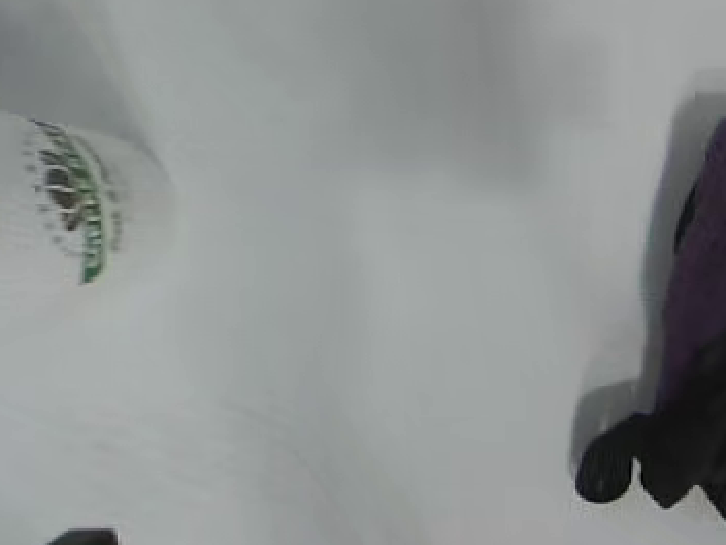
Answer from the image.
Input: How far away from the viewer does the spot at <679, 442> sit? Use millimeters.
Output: roughly 294 millimetres
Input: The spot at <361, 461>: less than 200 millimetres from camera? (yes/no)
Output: no
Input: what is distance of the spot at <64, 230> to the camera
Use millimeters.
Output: roughly 306 millimetres
